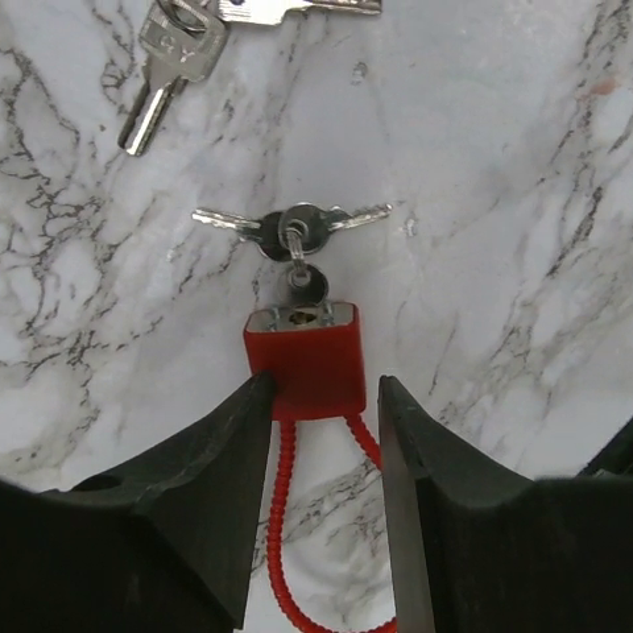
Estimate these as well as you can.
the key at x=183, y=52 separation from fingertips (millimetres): 96
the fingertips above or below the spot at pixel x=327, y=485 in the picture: above
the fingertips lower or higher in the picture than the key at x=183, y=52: lower
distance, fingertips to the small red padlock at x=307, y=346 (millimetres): 13
